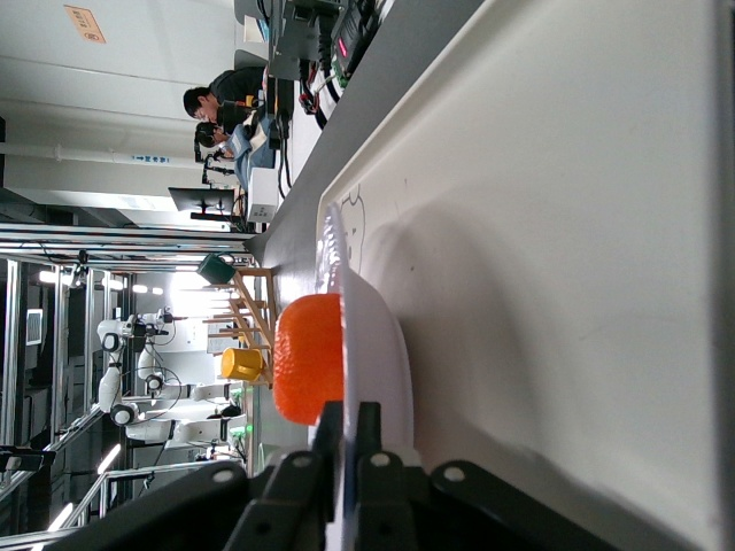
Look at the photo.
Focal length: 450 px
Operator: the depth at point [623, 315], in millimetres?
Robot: 105
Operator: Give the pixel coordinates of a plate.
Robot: [379, 333]
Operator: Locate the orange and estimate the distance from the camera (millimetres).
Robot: [309, 358], 201 millimeters
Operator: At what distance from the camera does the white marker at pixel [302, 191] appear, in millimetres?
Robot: not in view
